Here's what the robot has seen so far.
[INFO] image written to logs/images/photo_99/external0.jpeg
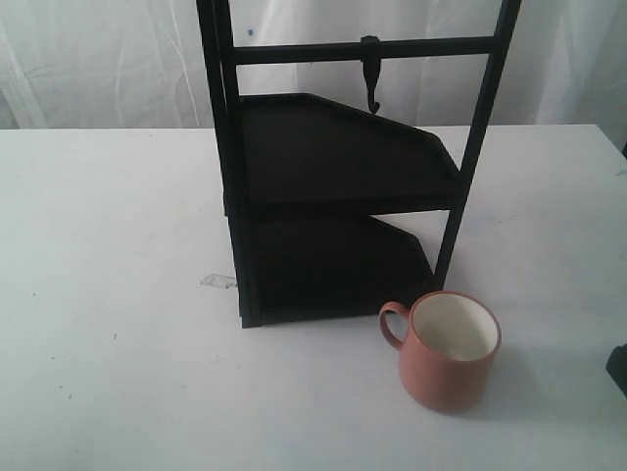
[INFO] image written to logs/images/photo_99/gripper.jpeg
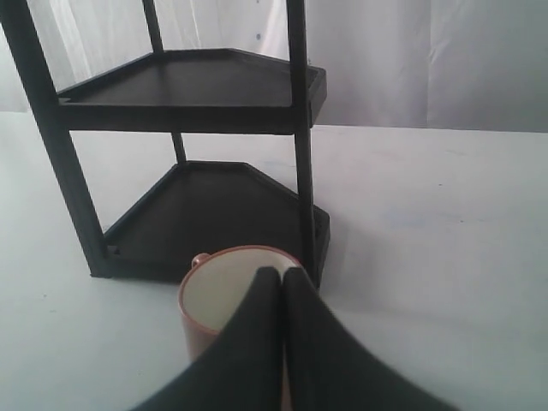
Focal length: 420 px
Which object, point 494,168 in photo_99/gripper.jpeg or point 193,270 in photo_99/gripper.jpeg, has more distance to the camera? Point 494,168 in photo_99/gripper.jpeg.
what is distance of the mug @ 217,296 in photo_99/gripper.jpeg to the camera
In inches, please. 11.7 in.
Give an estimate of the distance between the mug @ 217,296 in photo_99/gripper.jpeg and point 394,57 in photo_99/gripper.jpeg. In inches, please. 22.4 in.
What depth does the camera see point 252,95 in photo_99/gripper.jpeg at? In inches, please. 13.4 in.
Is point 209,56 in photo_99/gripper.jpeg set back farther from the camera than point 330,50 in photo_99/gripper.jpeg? No.
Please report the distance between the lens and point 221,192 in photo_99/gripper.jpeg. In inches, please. 21.5 in.
